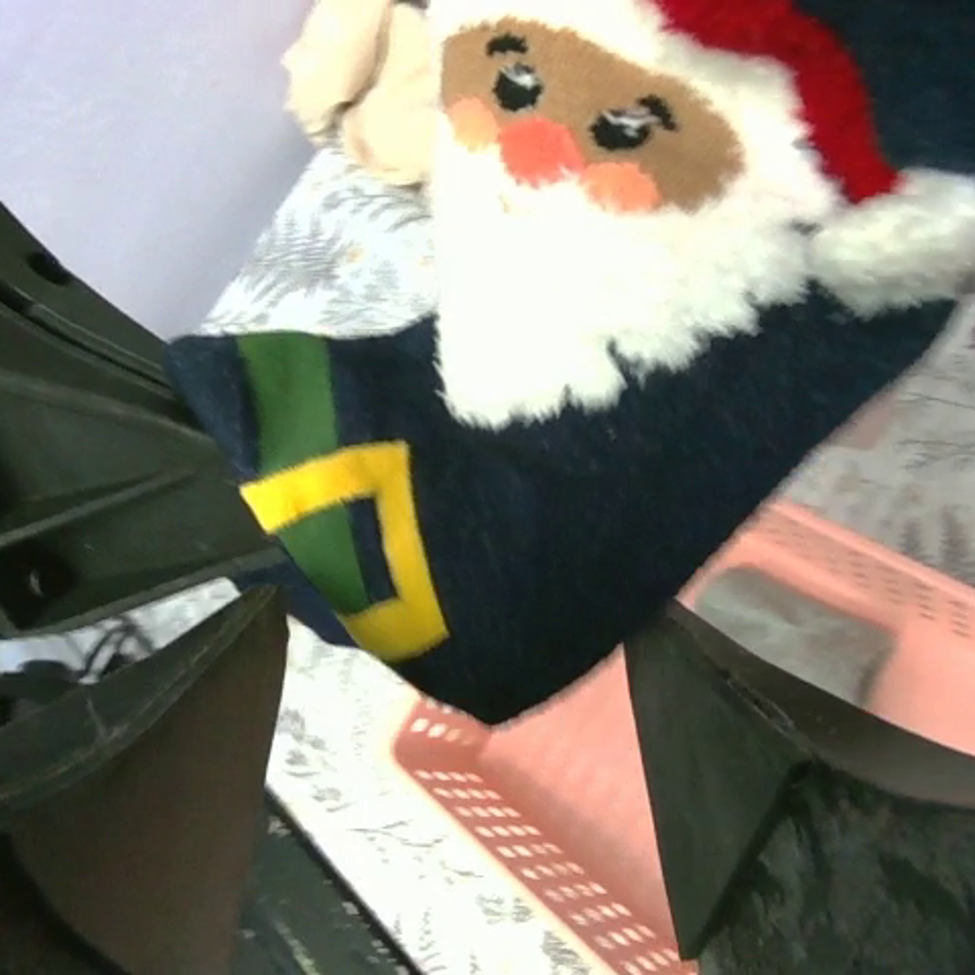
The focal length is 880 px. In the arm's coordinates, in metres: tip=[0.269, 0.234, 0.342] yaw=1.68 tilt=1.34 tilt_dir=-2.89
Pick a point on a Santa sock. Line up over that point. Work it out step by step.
Santa sock: pixel (606, 468)
Going straight down, the gripper lands at: (454, 605)
Offset right in the picture ≈ 0.039 m
Offset up in the picture ≈ 0.006 m
Picture right, in the arm's axes = (cos(yaw), sin(yaw)) = (cos(1.68), sin(1.68)) = (-0.109, 0.994)
Picture up, in the arm's axes = (-sin(yaw), cos(yaw)) = (-0.994, -0.109)
Move = offset right × picture right + offset up × picture up = 0.039 × (-0.109, 0.994) + 0.006 × (-0.994, -0.109) = (-0.010, 0.038) m
New position = tip + move = (0.269, 0.234) + (-0.010, 0.038) = (0.259, 0.272) m
Length of the move = √((-0.010)² + 0.038²) = 0.039 m
Lined up before the move (within 0.02 m)? 0.039 ≥ 0.02, so no
